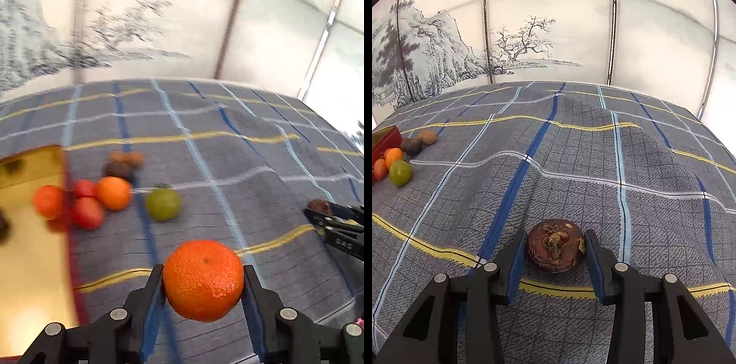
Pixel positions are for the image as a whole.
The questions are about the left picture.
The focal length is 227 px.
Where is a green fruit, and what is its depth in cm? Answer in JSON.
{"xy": [164, 203], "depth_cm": 23.6}
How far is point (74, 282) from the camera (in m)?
0.170
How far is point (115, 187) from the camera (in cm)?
23.3
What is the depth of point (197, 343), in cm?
17.7
